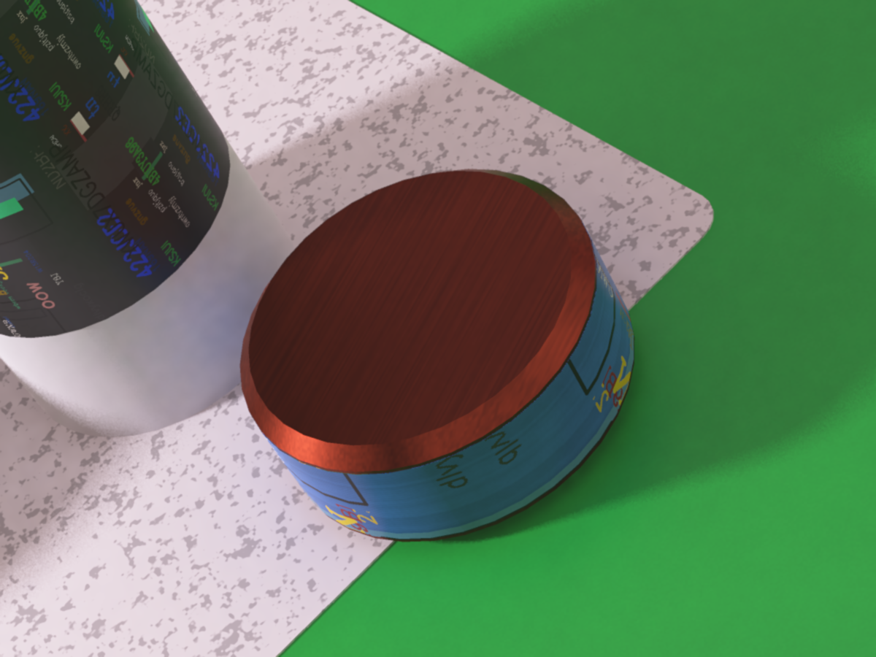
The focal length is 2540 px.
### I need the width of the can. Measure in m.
0.083 m

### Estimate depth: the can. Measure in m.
0.545 m

